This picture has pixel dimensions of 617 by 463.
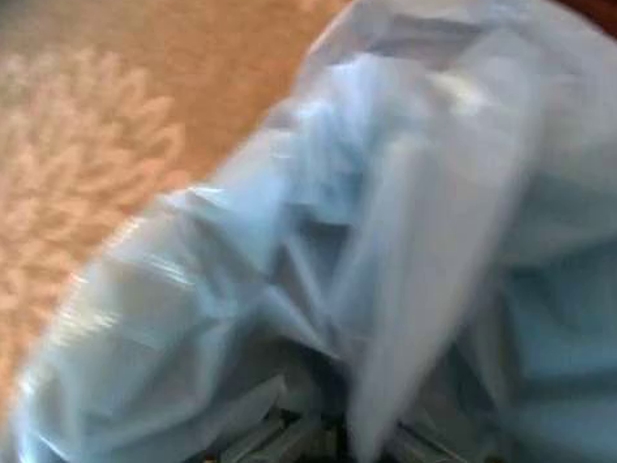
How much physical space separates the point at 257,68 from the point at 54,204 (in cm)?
24.1

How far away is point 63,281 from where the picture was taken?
41.7cm

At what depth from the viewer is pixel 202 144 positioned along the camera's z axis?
1.487 ft

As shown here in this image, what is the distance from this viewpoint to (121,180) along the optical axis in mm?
451

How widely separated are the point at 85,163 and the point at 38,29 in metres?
0.196

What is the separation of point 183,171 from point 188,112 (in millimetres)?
58

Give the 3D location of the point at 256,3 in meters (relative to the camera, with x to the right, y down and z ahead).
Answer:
(-0.062, -0.203, 0.519)

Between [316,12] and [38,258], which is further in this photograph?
[316,12]

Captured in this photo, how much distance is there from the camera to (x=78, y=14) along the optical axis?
55.7 centimetres

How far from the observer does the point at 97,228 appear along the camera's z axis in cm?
43.4

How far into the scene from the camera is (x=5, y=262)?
16.99 inches

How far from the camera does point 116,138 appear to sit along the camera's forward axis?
1.550 ft

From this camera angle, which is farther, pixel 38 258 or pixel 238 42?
pixel 238 42

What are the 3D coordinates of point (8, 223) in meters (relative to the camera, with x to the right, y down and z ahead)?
(-0.314, -0.006, 0.449)

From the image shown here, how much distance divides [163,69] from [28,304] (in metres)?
0.238

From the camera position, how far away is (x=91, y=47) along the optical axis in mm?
532

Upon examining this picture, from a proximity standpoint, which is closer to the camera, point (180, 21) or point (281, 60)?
point (281, 60)

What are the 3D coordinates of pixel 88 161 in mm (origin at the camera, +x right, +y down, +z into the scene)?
(-238, -57, 466)

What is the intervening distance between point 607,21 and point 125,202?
1.512 ft

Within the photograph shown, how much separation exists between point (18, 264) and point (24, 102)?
168 millimetres

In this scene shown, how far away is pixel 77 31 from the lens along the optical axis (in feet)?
1.792
